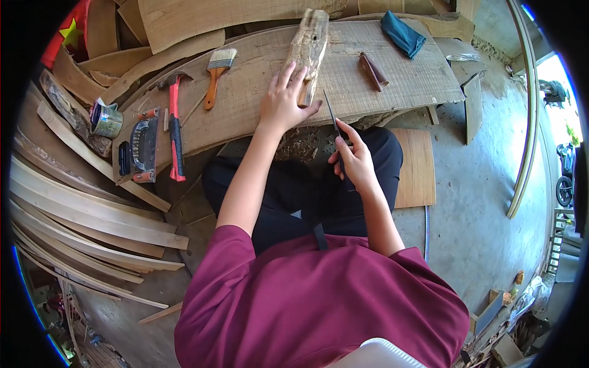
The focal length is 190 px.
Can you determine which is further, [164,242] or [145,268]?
[145,268]

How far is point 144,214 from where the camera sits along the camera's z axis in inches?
27.61

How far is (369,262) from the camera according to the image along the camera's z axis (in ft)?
0.956

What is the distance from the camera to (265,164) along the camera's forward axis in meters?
0.360

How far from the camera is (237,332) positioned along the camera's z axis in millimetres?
166

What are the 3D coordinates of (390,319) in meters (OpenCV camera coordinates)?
(0.111, 0.155, 0.166)

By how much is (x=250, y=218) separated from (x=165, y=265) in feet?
2.487

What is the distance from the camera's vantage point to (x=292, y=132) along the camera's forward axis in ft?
2.372

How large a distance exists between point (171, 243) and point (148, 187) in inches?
13.20

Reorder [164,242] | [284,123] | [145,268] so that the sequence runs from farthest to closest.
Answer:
[145,268] > [164,242] > [284,123]

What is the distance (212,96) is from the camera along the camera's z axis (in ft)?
1.316

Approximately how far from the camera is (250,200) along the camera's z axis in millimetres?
351

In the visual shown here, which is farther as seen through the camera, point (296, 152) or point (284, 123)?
point (296, 152)

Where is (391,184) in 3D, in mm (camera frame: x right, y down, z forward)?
(253, -16, 469)

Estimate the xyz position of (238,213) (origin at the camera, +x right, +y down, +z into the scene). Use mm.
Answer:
(-112, 44, 342)

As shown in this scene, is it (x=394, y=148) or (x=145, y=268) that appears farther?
(x=145, y=268)

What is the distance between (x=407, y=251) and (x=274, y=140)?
1.199 feet

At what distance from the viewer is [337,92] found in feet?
1.328

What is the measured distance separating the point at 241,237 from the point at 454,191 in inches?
37.01

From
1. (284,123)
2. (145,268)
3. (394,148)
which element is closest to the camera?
(284,123)

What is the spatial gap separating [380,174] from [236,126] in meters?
0.376

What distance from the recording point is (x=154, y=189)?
29.13 inches

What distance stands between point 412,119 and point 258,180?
0.762m
